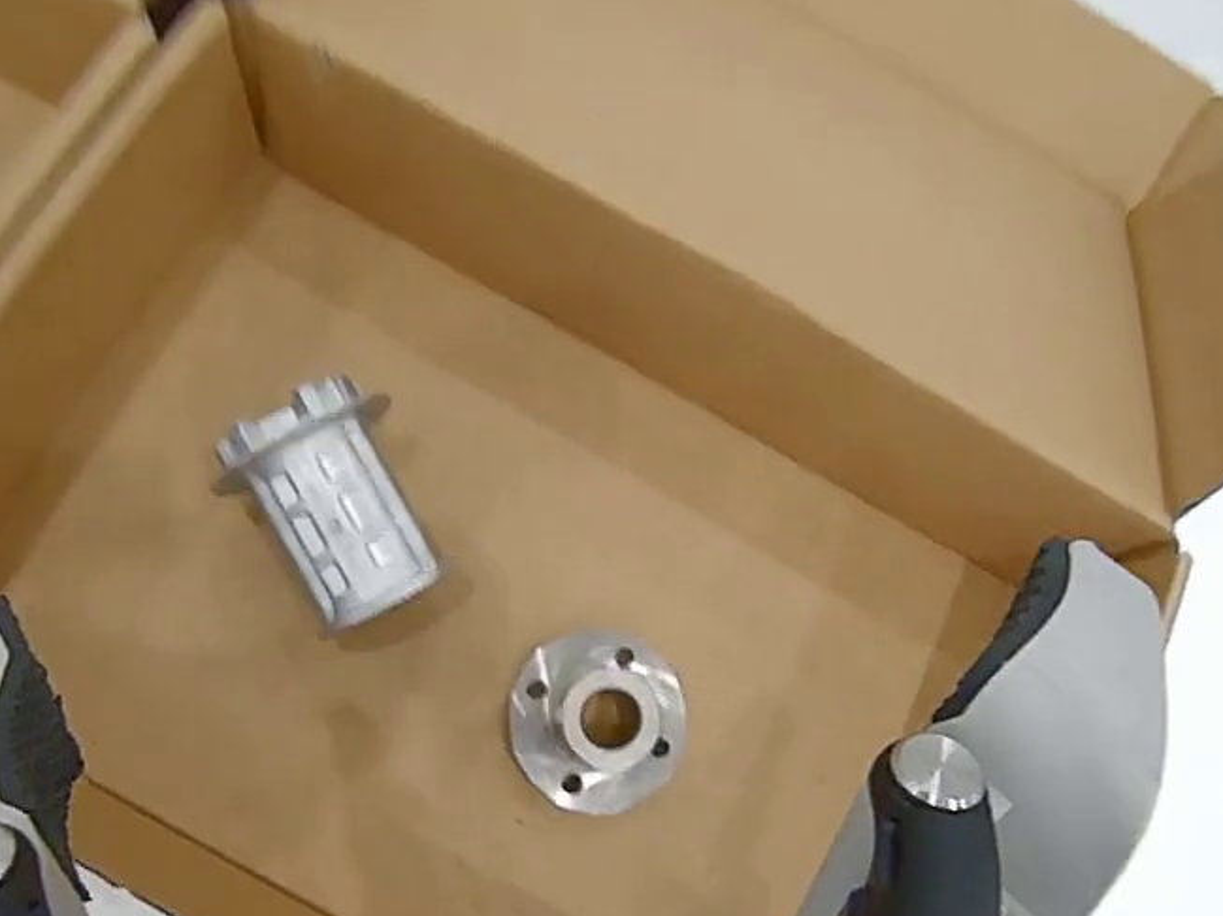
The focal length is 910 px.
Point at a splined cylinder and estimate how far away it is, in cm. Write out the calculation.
Position in the image: (334, 526)
Opposite edges: (280, 407), (403, 606)
Span in pixels = sqrt((403 - 280)^2 + (606 - 407)^2) = 234 px
Real span: about 6.3 cm
Distance from the camera = focal length * real span / span in pixels = 910 * 6.3 / 234 = 24.5 cm
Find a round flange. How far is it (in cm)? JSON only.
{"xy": [602, 722], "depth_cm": 27.8}
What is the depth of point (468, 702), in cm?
28.4
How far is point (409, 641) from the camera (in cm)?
28.4
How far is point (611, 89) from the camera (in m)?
0.299
